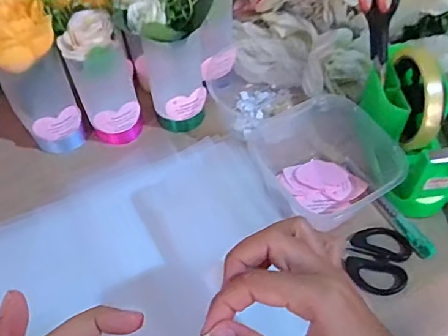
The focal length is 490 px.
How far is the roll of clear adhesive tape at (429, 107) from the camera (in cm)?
45.7
